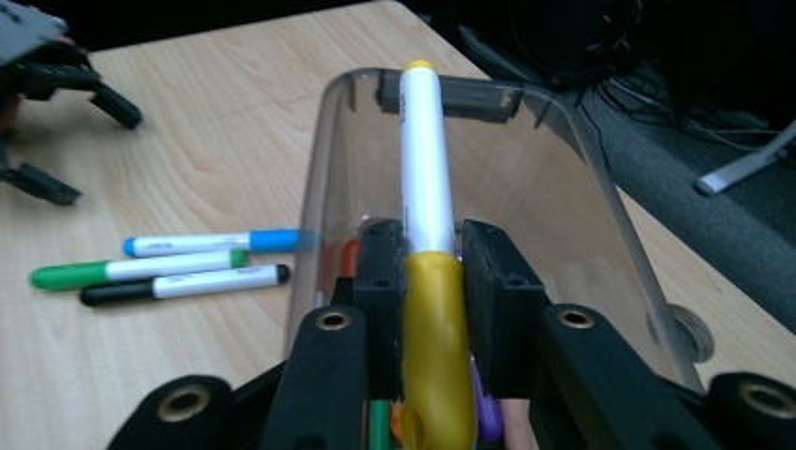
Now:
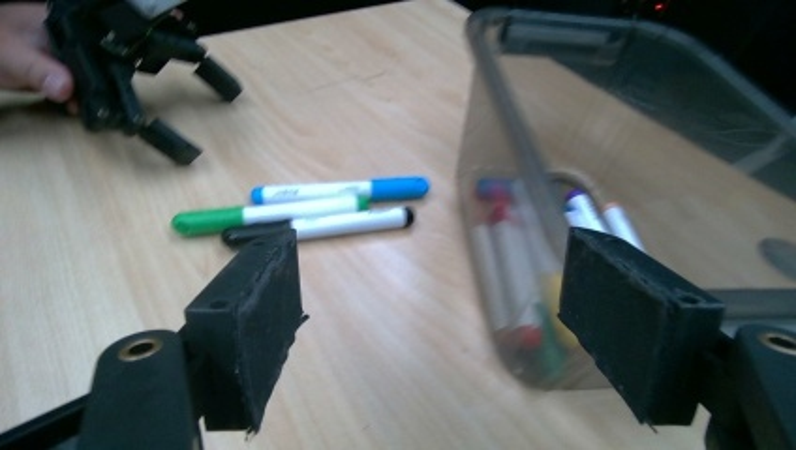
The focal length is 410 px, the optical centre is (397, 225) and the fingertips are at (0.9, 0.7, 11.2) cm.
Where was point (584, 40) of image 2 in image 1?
[470, 100]
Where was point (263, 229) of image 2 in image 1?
[127, 287]
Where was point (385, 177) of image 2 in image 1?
[268, 228]
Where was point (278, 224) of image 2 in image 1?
[144, 281]
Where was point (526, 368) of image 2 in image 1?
out of view
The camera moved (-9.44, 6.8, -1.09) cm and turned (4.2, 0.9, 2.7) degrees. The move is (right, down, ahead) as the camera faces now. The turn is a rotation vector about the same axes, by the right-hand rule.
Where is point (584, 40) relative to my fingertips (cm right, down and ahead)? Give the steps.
Match in image 1: (470, 100)
Lens distortion: small
Corrected for the turn = (470, 100) rotated by (-4.2, -0.9, -2.7) degrees = (457, 129)
Parallax in x = 457 - 584 = -127 px
Pixels from centre = 457 - 397 = 60 px
Depth = (focal length * move right - pixels from centre * move ahead) / parallax = (410 * (-9.44) - 60 * (-1.09)) / (-127) = (-3870.4 - (-65.4)) / (-127) = -3805 / (-127) = 30.0 cm
Right of the camera ~ 13.8 cm
Down from the camera ~ -13.7 cm
Offset = (right, down, depth) - fingertips = (13.8, -13.7, 30.0) - (0.9, 0.7, 11.2) = (12.9, -14.4, 18.8) cm
If I closed now, would that point be between the fingertips? no
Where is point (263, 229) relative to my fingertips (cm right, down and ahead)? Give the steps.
Match in image 1: (127, 287)
Lens distortion: small
Corrected for the turn = (127, 287) rotated by (-4.2, -0.9, -2.7) degrees = (117, 332)
Parallax in x = 117 - 263 = -146 px
Pixels from centre = 117 - 397 = -280 px
Depth = (focal length * move right - pixels from centre * move ahead) / parallax = (410 * (-9.44) - (-280) * (-1.09)) / (-146) = (-3870.4 - 305.2) / (-146) = -4175.6 / (-146) = 28.6 cm
Right of the camera = (x - centre x) * depth / focal length = (263 - 397) * 28.6 / 410 = -9.3 cm
Down from the camera = (y - centre y) * depth / focal length = (229 - 225) * 28.6 / 410 = 0.3 cm
Offset = (right, down, depth) - fingertips = (-9.3, 0.3, 28.6) - (0.9, 0.7, 11.2) = (-10.2, -0.4, 17.4) cm
If I closed now, would that point be between the fingertips? no
